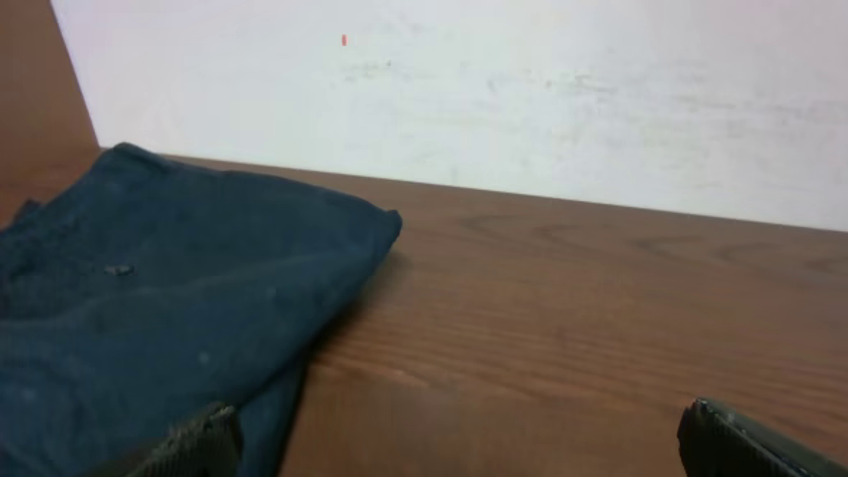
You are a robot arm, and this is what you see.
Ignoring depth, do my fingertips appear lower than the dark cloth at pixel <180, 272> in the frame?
yes
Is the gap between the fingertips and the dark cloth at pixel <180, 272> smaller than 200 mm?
no
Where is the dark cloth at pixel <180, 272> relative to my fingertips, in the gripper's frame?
left 182 mm; down 66 mm; forward 193 mm
